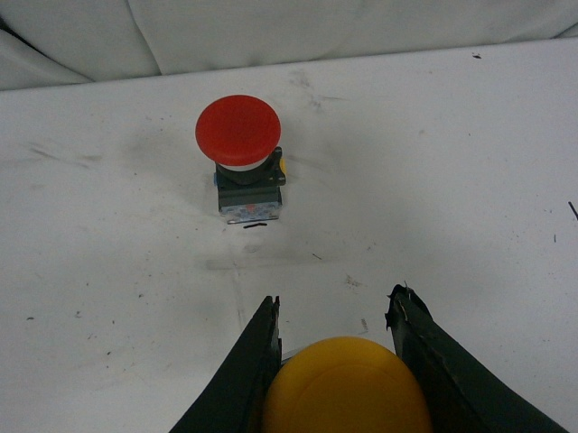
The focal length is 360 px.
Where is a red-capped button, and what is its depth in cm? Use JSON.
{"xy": [237, 133], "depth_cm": 16.3}
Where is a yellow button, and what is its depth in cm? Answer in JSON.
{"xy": [344, 383], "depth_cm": 7.0}
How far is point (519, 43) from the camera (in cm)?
29.5
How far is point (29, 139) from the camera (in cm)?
24.7
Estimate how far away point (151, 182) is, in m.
0.235
